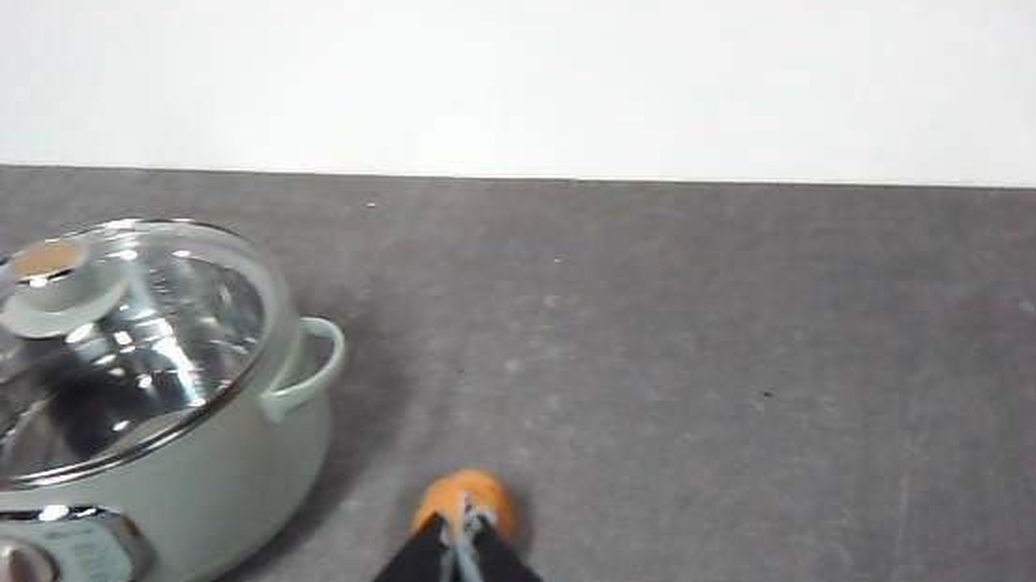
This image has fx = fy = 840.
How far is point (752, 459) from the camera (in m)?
0.553
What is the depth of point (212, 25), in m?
0.813
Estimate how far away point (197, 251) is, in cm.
55.9
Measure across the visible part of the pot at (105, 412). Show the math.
True size ≈ 21.5 cm
Edge pixels: (42, 242), (211, 578)
Apparent size = √((211 − 42)² + (578 − 242)²) = 376 px
